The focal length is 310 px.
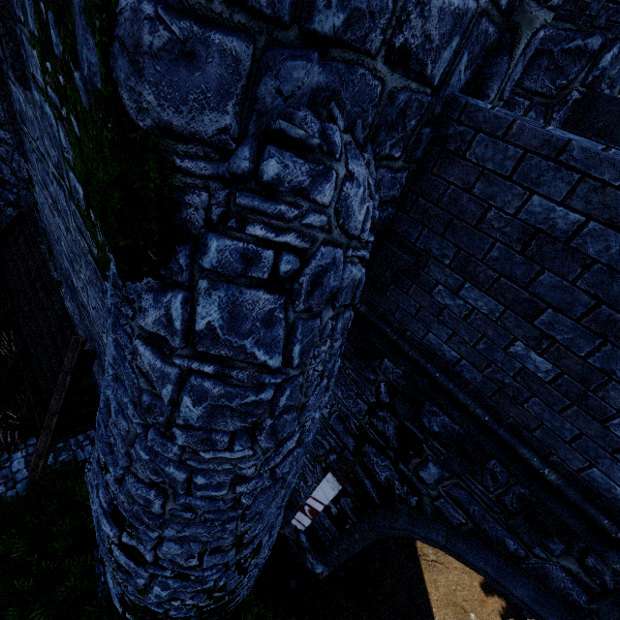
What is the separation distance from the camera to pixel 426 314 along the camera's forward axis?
12.1 feet

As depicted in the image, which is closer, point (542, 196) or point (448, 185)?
point (542, 196)

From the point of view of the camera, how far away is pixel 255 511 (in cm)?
418

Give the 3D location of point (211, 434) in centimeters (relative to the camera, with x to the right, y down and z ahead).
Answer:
(-89, 113, 280)

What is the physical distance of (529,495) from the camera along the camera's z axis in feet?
12.6

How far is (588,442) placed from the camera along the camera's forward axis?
9.32ft

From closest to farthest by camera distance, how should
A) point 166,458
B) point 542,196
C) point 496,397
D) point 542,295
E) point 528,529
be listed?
point 542,196 → point 542,295 → point 166,458 → point 496,397 → point 528,529

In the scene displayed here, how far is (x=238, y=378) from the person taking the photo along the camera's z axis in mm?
2357

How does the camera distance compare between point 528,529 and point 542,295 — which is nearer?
point 542,295

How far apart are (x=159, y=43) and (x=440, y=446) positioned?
529 cm

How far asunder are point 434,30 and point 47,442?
6.92 m

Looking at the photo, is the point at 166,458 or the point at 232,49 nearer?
the point at 232,49

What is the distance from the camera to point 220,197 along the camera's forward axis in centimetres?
201

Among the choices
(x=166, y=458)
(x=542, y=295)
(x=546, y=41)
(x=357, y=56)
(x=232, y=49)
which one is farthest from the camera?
(x=546, y=41)

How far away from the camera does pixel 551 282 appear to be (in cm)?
273

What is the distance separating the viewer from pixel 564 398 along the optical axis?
2.89m

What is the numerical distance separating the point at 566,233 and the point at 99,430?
601 centimetres

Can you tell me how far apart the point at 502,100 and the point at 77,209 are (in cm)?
450

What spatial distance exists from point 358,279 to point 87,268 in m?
3.22

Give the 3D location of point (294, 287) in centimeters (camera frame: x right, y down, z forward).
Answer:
(-12, -17, 229)

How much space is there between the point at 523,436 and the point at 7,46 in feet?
21.7

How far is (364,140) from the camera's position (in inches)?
101

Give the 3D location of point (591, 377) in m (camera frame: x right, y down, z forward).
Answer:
(2.45, 0.59, 2.70)
